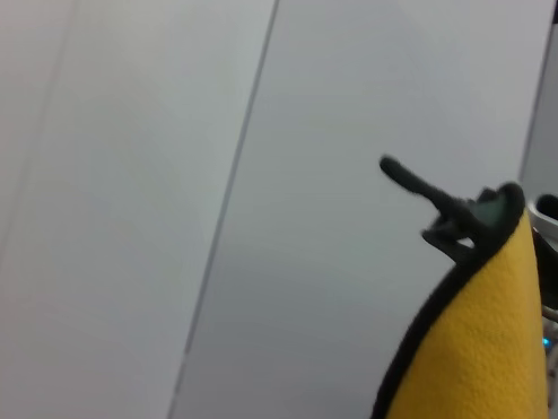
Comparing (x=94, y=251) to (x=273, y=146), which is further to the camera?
(x=273, y=146)

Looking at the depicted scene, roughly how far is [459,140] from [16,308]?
0.602m

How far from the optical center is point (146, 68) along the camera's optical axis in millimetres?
793

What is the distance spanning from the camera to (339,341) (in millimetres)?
930

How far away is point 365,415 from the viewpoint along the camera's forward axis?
90.1cm

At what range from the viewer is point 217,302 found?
984 mm

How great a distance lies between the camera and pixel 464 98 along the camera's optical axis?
0.954 metres

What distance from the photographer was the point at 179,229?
91.1 cm

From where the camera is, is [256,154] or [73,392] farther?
[256,154]

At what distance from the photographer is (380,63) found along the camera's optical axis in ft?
3.254

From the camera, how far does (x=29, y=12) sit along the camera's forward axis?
0.630 metres

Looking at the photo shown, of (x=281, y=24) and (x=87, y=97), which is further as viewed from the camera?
(x=281, y=24)

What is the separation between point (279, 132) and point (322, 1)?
209 mm

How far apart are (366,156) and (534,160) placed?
72.1 cm

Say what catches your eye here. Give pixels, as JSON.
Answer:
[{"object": "towel", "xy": [478, 384]}]

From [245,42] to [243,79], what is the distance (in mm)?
52

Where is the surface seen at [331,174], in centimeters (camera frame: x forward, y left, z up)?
(97.7, -7.4, 5.0)

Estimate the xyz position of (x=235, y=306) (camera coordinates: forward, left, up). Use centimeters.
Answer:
(97.6, 6.2, -13.8)
